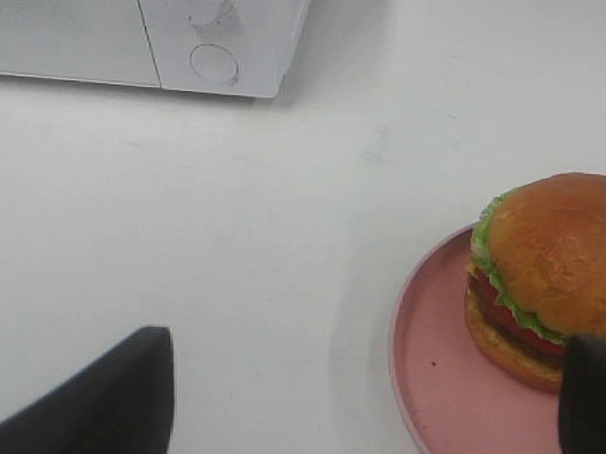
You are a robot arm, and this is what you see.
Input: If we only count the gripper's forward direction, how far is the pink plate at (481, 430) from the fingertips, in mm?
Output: 187
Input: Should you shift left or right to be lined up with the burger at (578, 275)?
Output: right
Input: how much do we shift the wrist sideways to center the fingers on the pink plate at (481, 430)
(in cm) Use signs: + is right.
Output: 6.0
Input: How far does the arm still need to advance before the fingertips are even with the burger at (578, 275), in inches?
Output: 7.2
